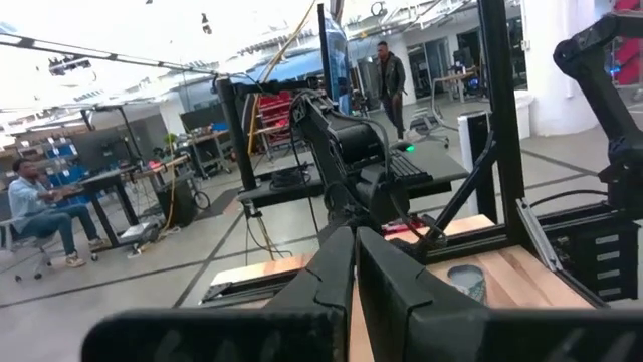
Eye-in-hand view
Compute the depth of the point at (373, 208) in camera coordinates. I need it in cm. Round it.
47 centimetres
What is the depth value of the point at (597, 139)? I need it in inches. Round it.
145 inches
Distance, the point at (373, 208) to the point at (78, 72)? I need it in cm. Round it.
569 centimetres
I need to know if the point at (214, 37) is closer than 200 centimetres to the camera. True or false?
false
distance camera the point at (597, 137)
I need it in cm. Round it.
375 centimetres
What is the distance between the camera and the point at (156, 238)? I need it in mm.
4276 millimetres
